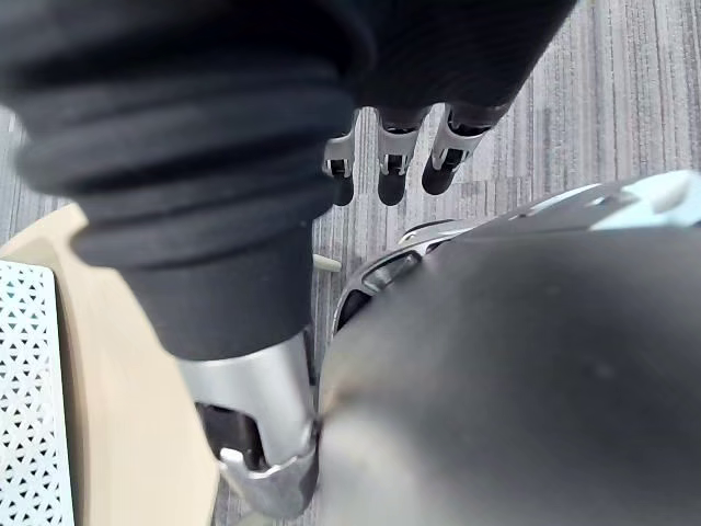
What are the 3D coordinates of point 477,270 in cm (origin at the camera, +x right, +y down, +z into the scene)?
(4.7, -0.2, 11.2)

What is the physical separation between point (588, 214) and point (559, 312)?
0.04 m

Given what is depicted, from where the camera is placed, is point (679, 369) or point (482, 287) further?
point (482, 287)

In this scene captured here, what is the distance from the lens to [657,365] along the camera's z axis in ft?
0.21

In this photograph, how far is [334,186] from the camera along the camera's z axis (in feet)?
0.20

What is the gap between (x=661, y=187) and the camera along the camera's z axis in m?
0.09

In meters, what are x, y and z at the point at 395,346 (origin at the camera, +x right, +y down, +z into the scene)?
(0.016, 0.021, 0.097)

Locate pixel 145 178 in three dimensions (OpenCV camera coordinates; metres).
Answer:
(-0.025, -0.013, 0.043)

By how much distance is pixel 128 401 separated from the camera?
0.941 feet

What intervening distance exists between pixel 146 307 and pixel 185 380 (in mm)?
16

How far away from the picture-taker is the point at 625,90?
525 mm

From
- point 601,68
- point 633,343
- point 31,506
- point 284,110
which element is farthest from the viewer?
point 601,68

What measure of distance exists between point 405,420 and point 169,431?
265mm

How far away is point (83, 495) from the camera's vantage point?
0.29 m

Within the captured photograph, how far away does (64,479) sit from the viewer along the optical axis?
0.922ft

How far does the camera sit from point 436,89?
0.07 metres

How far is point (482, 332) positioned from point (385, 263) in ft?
0.22

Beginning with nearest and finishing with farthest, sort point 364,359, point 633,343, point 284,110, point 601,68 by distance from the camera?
point 284,110 → point 633,343 → point 364,359 → point 601,68

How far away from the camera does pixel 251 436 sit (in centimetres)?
6.5

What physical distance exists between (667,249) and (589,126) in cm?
61.1

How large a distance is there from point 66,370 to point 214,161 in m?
0.38

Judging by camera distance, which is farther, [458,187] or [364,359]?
[458,187]

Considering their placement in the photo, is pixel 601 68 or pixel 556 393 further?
pixel 601 68
